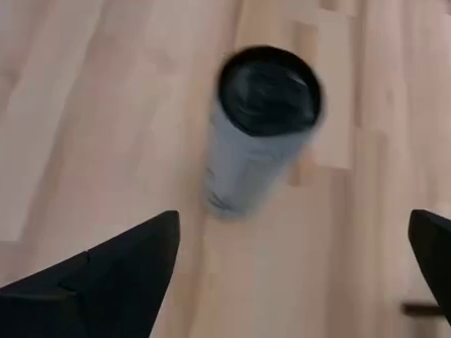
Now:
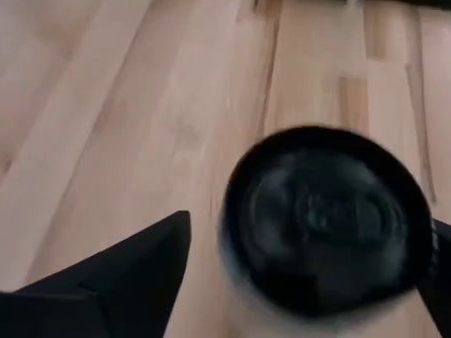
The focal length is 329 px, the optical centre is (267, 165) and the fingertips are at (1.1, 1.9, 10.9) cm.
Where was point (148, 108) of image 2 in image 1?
[133, 38]
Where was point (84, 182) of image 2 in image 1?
[82, 100]
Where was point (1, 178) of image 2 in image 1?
[9, 92]
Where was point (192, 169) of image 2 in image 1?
[172, 91]
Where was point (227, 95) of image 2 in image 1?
[200, 32]
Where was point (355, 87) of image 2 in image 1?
[307, 32]
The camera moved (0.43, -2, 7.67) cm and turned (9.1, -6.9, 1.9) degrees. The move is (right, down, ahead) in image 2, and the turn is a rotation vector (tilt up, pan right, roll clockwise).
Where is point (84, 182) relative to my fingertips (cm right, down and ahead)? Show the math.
Same point in image 1: (82, 100)
Lens distortion: small
Corrected for the turn = (82, 100) rotated by (-9.1, 6.9, -1.9) degrees = (133, 160)
Parallax in x = 133 - 84 = 49 px
Pixels from centre = 133 - 267 = -134 px
Depth = (focal length * move right - pixels from centre * move ahead) / parallax = (329 * 0.43 - (-134) * 7.67) / 49 = (141.47 - (-1027.78)) / 49 = 1169.25 / 49 = 23.9 cm
Right of the camera = (x - centre x) * depth / focal length = (84 - 267) * 23.9 / 329 = -13.3 cm
Down from the camera = (y - centre y) * depth / focal length = (182 - 165) * 23.9 / 329 = 1.2 cm
Offset = (right, down, depth) - fingertips = (-13.3, 1.2, 23.9) - (1.1, 1.9, 10.9) = (-14.4, -0.7, 13.0) cm
Between the fingers? no
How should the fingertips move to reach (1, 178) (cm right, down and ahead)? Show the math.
Same point in image 1: (9, 92)
Lens distortion: small
Corrected for the turn = (9, 92) rotated by (-9.1, 6.9, -1.9) degrees = (71, 156)
Parallax in x = 71 - 1 = 70 px
Pixels from centre = 71 - 267 = -196 px
Depth = (focal length * move right - pixels from centre * move ahead) / parallax = (329 * 0.43 - (-196) * 7.67) / 70 = (141.47 - (-1503.32)) / 70 = 1644.79 / 70 = 23.5 cm
Right of the camera: about -19.3 cm
Down from the camera: about 1.0 cm
Offset = (right, down, depth) - fingertips = (-19.3, 1.0, 23.5) - (1.1, 1.9, 10.9) = (-20.4, -0.9, 12.6) cm
Between the fingers? no
